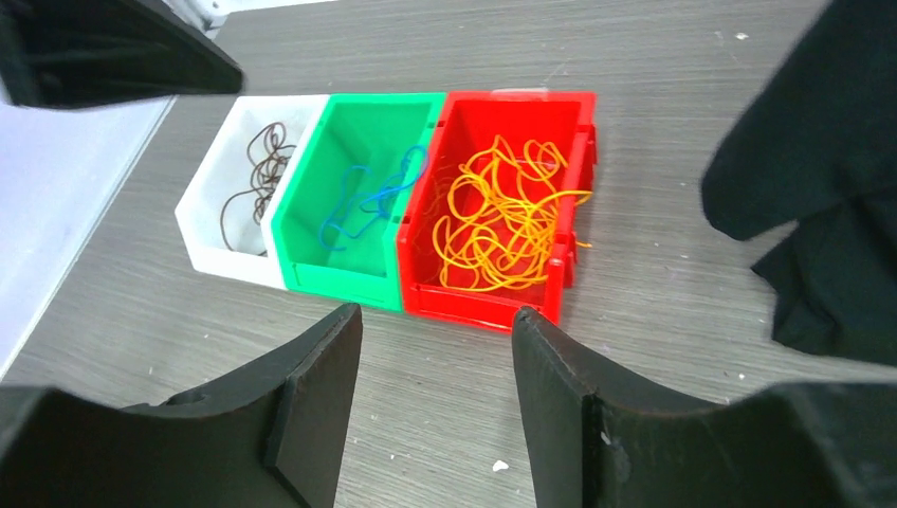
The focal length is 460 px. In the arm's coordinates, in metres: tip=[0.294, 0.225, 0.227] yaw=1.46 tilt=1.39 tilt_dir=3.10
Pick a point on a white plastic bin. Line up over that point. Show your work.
White plastic bin: pixel (222, 175)
Spot straight below the gripper: (535, 421)
Error right in the picture: about -0.281 m
Error up in the picture: about 0.242 m
Picture right, in the arm's axes = (cos(yaw), sin(yaw)) = (cos(1.46), sin(1.46)) = (0.111, 0.994)
Picture up, in the arm's axes = (-sin(yaw), cos(yaw)) = (-0.994, 0.111)
Move = error right * picture right + error up * picture up = -0.281 * (0.111, 0.994) + 0.242 * (-0.994, 0.111) = (-0.272, -0.252) m
Target = tip + move = (0.294, 0.225) + (-0.272, -0.252) = (0.022, -0.027) m
Length of the move = sqrt((-0.272)^2 + (-0.252)^2) = 0.371 m
Lined up to begin with (within 0.02 m)? 0.371 >= 0.02, so no
